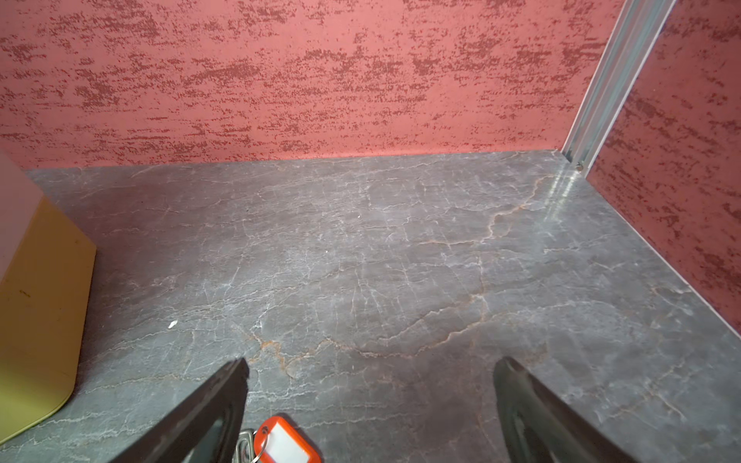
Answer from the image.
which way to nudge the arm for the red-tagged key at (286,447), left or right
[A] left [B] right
A

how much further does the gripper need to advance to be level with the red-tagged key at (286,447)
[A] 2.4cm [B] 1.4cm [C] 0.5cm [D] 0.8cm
A

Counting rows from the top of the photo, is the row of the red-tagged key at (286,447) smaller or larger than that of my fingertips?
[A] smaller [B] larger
B

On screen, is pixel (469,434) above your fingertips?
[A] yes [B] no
B

